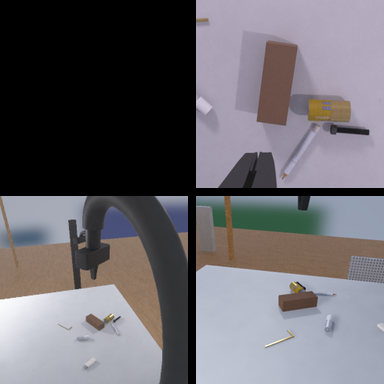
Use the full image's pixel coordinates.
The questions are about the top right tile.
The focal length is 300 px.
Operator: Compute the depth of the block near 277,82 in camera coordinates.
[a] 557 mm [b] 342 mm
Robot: b
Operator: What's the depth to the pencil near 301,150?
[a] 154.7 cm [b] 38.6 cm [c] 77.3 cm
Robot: b
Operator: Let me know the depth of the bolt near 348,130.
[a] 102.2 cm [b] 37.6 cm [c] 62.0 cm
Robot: b
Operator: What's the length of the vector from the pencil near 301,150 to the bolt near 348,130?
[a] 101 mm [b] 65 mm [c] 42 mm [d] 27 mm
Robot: b
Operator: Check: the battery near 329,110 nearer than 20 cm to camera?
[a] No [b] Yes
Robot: a
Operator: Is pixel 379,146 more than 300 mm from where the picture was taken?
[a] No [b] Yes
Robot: b
